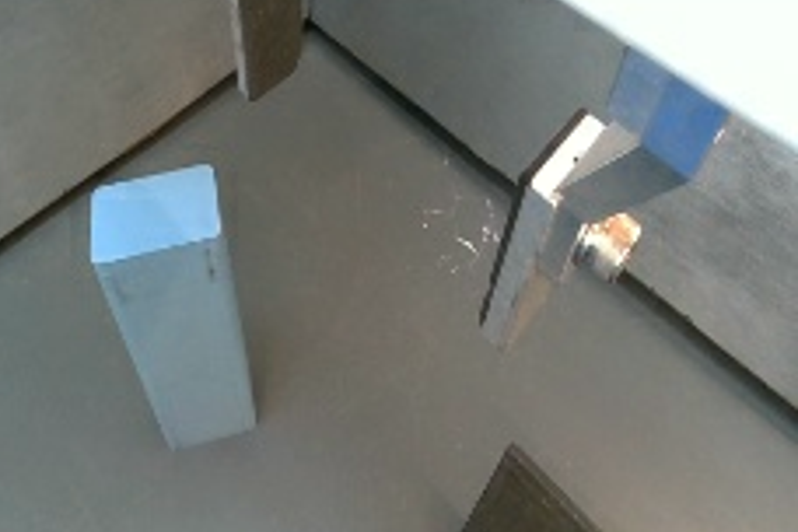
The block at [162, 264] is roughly 4.1 centimetres across.
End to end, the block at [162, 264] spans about 9.8 centimetres.
